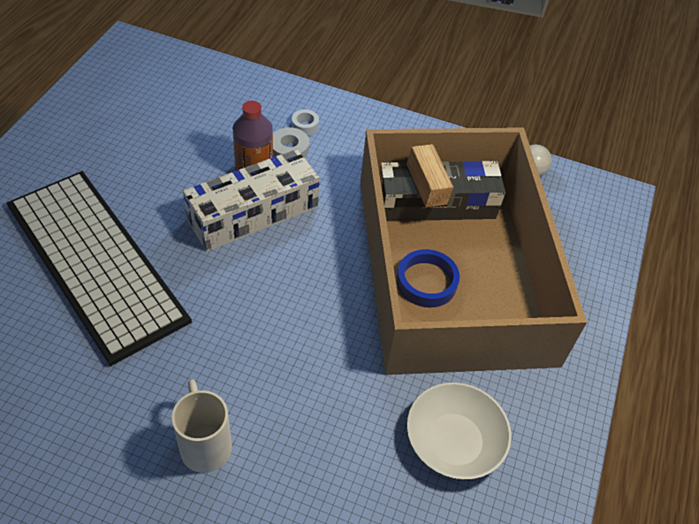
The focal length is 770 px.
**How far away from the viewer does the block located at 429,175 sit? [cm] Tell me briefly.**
In this image, the depth of the block located at 429,175 is roughly 118.8 centimetres.

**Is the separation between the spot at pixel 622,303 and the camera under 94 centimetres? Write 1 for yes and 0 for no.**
0

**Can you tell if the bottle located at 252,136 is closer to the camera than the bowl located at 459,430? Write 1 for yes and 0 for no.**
0

